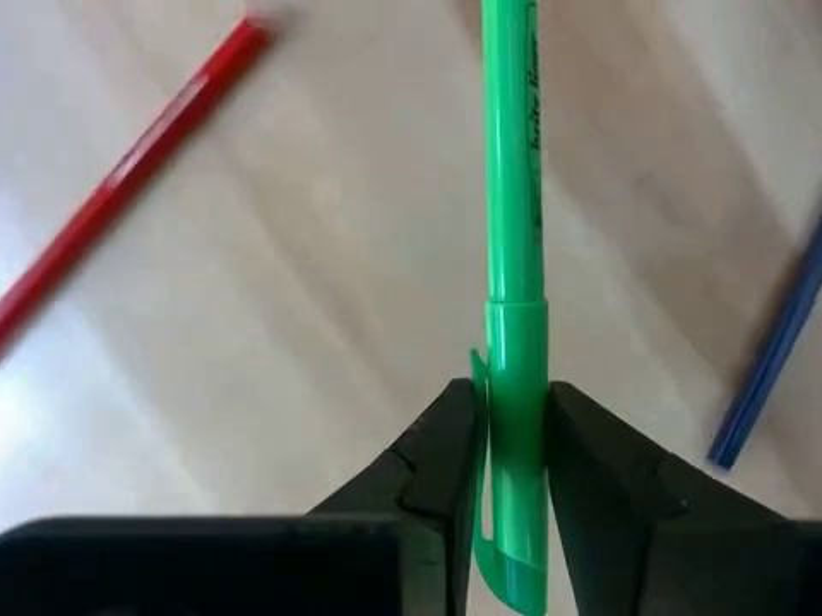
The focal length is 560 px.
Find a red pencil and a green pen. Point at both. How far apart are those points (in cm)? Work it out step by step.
Red pencil: pixel (194, 103), depth ≈ 14.6 cm
Green pen: pixel (512, 379), depth ≈ 9.7 cm
Difference across the image ≈ 10.5 cm
Depth difference = 14.6 − 9.7 = 4.9 cm
Straight-line distance = √(difference across the image² + depth difference²) = √(10.5² + 4.9²) = 11.6 cm
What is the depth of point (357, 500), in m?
0.06
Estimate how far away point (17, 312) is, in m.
0.16
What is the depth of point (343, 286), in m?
0.15
